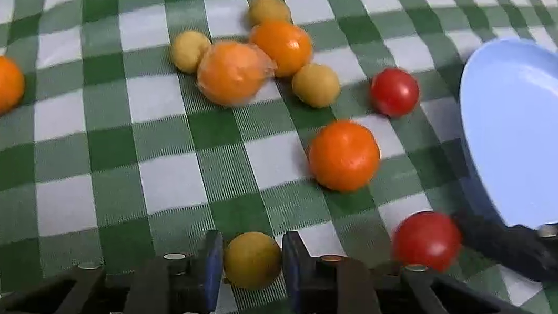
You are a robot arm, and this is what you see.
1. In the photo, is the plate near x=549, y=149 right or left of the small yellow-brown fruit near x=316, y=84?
right
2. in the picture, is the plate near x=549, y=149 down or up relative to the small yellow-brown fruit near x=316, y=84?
down
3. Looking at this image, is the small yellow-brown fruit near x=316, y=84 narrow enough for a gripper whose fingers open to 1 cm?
no
